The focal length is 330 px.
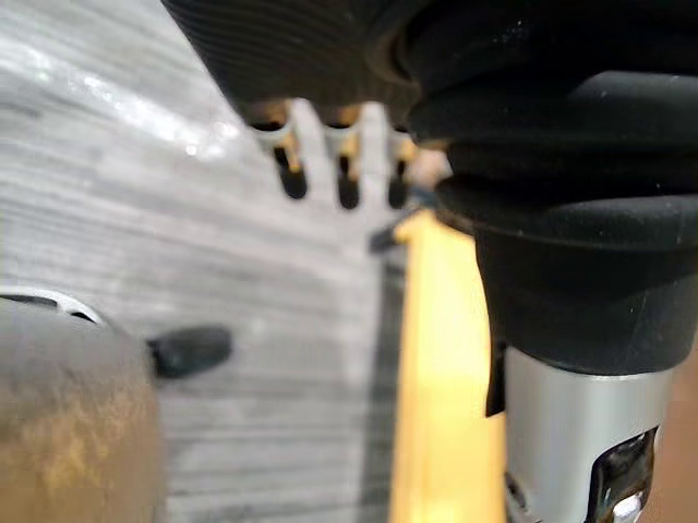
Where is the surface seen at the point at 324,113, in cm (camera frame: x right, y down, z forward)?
(-1.2, -5.6, 11.6)

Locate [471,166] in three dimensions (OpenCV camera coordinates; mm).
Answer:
(21, -20, 61)

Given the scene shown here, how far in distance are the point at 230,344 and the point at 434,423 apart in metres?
0.31

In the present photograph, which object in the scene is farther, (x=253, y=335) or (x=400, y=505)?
(x=253, y=335)

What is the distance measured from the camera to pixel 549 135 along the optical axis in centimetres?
4.5

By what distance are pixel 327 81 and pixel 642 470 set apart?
0.382ft

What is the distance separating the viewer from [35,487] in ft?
0.27

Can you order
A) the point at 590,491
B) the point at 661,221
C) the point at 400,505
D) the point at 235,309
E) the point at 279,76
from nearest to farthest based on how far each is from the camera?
the point at 661,221, the point at 590,491, the point at 279,76, the point at 400,505, the point at 235,309

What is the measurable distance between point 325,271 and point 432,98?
0.54m

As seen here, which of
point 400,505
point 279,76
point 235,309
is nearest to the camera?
point 279,76

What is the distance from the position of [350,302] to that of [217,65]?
52.8 centimetres

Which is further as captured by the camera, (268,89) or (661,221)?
(268,89)

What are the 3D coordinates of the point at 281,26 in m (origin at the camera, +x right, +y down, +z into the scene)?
(-0.017, -0.053, 0.071)

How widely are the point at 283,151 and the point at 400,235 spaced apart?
41.4 centimetres

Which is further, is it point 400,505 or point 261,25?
point 400,505

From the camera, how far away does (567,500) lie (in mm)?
65

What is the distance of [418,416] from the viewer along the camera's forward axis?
1.365 feet

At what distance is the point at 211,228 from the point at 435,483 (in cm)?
47.2

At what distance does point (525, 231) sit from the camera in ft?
0.17

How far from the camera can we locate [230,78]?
93 millimetres

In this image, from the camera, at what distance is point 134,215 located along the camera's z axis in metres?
0.47

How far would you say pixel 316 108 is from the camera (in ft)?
0.37

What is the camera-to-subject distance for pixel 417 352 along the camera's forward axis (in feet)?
1.46
